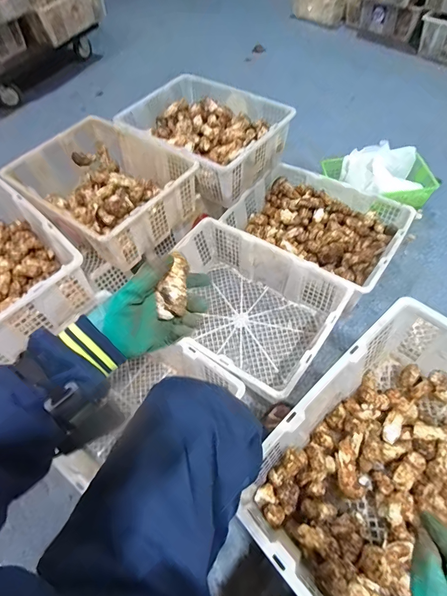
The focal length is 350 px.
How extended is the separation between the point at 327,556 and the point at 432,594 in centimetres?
26.9

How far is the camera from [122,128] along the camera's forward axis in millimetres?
1011

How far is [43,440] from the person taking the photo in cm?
33.2

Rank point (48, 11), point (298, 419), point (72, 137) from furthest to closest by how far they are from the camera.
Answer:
point (48, 11) > point (72, 137) > point (298, 419)

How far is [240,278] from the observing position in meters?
1.086

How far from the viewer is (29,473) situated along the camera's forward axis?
324 millimetres

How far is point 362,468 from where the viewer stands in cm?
61.6

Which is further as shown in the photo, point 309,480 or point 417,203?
point 417,203

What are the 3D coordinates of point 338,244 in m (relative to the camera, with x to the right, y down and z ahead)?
(0.324, -0.151, 0.980)

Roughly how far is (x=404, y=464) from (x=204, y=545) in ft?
1.245

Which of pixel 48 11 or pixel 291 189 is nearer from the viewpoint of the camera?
pixel 291 189

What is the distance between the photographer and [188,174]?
895 mm

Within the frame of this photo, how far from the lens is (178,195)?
3.036ft

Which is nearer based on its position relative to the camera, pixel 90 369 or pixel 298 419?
pixel 90 369

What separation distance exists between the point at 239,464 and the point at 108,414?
0.175 m

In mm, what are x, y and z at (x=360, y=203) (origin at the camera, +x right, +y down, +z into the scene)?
(425, -291, 1072)

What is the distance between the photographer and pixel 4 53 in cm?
153.9

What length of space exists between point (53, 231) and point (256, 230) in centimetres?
57.2

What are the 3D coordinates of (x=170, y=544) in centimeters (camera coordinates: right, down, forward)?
(-5.8, 26.9, 37.8)

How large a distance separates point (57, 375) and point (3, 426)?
0.060 m

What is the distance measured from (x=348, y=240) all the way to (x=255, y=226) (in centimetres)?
28.0

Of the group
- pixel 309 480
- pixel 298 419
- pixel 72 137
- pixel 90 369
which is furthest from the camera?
pixel 72 137

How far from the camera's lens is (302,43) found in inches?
73.60
